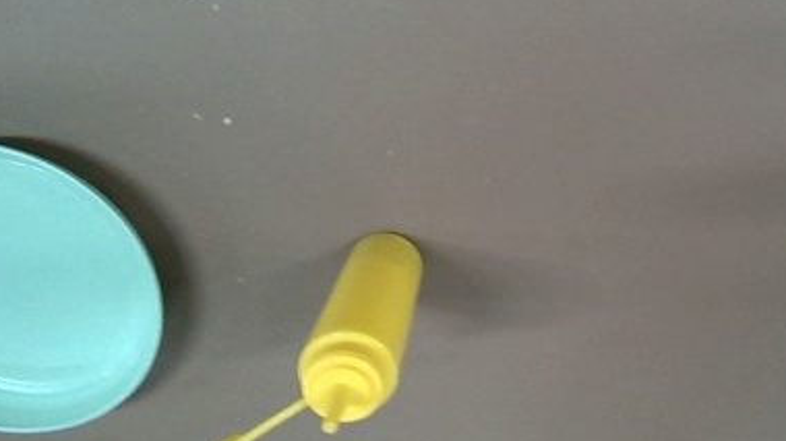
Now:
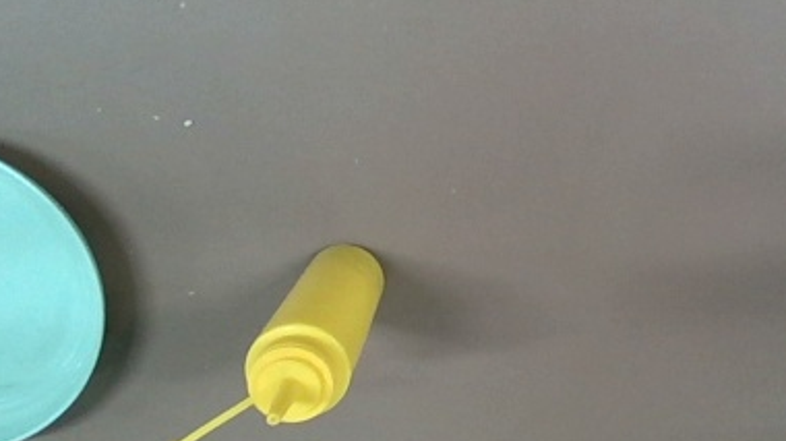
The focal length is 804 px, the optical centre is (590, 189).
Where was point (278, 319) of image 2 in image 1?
[326, 320]
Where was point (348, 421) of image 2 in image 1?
[394, 394]
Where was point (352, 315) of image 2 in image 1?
[395, 312]
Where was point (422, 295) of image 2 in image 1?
[460, 278]
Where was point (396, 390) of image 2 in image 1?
[438, 365]
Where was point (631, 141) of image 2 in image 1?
[661, 128]
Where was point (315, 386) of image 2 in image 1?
[365, 390]
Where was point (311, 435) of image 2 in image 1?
hidden
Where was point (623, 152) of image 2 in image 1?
[653, 139]
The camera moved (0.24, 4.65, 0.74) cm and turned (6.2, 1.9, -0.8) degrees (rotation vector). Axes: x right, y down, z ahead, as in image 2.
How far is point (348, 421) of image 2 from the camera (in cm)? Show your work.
Match in image 1: (394, 394)
Lens distortion: small
Without the rotation = (394, 394) rotated by (-6.2, -1.9, 0.8) degrees = (355, 489)
Shift in y = 489 - 421 = 68 px
Pixels from centre = 489 - 189 = 300 px
Depth = (focal length × move down - pixels from centre × move ahead) / shift = (804 × 4.65 - 300 × 0.74) / 68 = (3738.6 - 222) / 68 = 3516.6 / 68 = 51.7 cm
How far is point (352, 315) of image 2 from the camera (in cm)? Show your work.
Match in image 1: (395, 312)
Lens distortion: small
Without the rotation = (395, 312) rotated by (-6.2, -1.9, 0.8) degrees = (359, 401)
Shift in y = 401 - 315 = 86 px
Pixels from centre = 401 - 189 = 212 px
Depth = (focal length × move down - pixels from centre × move ahead) / shift = (804 × 4.65 - 212 × 0.74) / 86 = (3738.6 - 156.88) / 86 = 3581.72 / 86 = 41.6 cm
